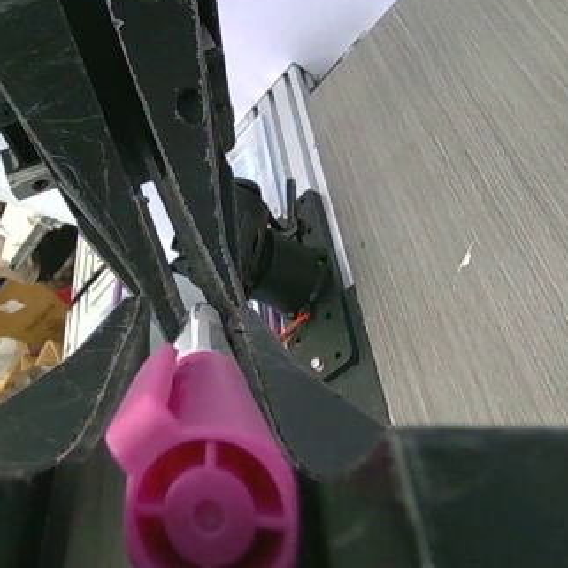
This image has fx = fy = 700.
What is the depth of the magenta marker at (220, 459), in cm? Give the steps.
Real size ≈ 1.3 cm
Edges: (128, 478), (279, 448)
Apparent size = sqrt((279 - 128)^2 + (478 - 448)^2) = 154 px
Distance from the camera = focal length * real size / apparent size = 700 * 1.3 / 154 = 5.9 cm
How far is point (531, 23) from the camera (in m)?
0.52
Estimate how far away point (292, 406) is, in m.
0.09
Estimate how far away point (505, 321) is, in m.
0.44
